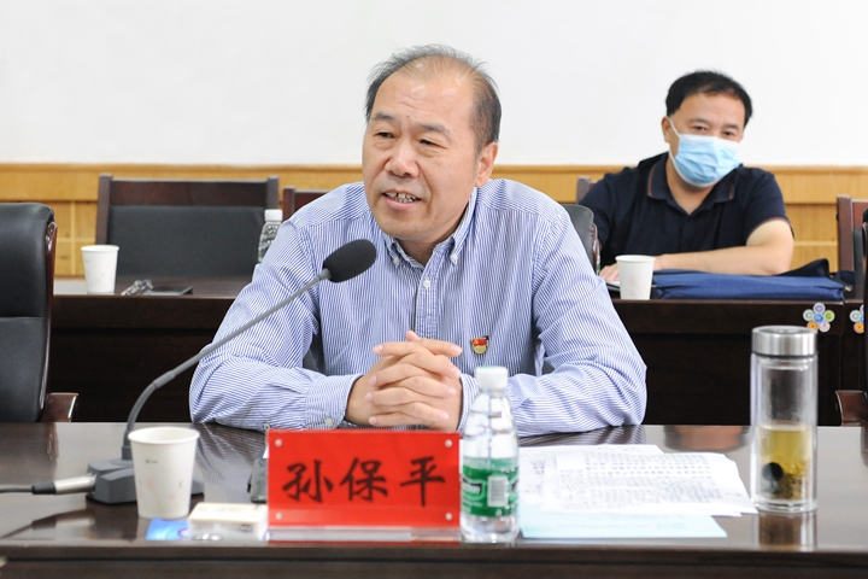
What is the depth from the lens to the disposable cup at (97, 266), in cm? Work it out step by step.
Edges: (99, 244), (99, 294)
Physical size across the line of sight ≈ 10.1 cm
Size in pixels = 294 - 244 = 50 px
Focal length ≈ 1250 px
Distance from the camera = focal length · physical size / size in pixels = 1250 · 10.1 / 50 = 252.5 cm
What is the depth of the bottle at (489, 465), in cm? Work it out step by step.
Edges: (489, 366), (489, 542)
Physical size across the line of sight ≈ 17.9 cm
Size in pixels = 542 - 366 = 176 px
Distance from the camera = focal length · physical size / size in pixels = 1250 · 17.9 / 176 = 127.1 cm
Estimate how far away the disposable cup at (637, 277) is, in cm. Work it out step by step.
Edges: (635, 255), (635, 299)
Physical size across the line of sight ≈ 8.7 cm
Size in pixels = 299 - 255 = 44 px
Distance from the camera = focal length · physical size / size in pixels = 1250 · 8.7 / 44 = 247.2 cm
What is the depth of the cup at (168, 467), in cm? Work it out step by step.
Edges: (164, 426), (164, 519)
Physical size across the line of sight ≈ 10.1 cm
Size in pixels = 519 - 426 = 93 px
Distance from the camera = focal length · physical size / size in pixels = 1250 · 10.1 / 93 = 135.8 cm
